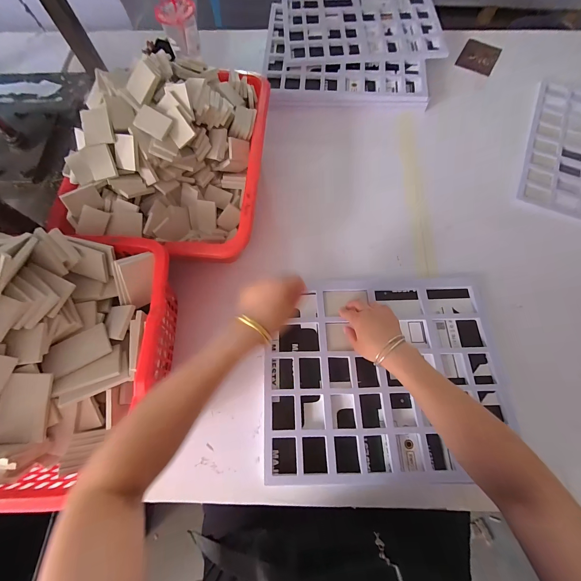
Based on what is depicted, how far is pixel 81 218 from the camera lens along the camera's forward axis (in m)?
0.47

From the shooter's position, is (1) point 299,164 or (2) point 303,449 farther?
(1) point 299,164

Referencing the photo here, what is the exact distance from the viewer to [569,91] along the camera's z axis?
71.4cm

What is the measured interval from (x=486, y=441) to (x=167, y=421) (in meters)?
0.36

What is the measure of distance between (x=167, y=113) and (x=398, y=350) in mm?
531

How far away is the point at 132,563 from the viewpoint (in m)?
0.23

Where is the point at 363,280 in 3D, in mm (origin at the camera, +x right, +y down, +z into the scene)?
(156, -21, 588)

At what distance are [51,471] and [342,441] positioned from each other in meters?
0.43

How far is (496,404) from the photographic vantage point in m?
0.48

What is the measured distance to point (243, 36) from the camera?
85.2 centimetres

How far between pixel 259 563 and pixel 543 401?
0.57 metres

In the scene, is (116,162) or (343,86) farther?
(343,86)

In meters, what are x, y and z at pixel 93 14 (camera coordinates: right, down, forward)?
(-0.653, -0.912, 0.914)

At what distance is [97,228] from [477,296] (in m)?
0.72

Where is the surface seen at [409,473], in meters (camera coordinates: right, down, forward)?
(0.193, 0.298, 0.450)

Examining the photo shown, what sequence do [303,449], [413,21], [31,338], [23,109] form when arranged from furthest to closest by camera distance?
[413,21], [23,109], [303,449], [31,338]

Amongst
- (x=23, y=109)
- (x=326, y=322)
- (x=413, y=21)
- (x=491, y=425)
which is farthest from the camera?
(x=413, y=21)

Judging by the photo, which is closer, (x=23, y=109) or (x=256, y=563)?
(x=256, y=563)

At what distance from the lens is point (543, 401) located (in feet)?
1.73

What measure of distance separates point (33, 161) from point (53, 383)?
51.8cm

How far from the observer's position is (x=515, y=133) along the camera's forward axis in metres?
0.70

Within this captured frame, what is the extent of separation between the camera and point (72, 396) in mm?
389

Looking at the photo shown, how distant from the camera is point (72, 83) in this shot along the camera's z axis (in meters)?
0.68
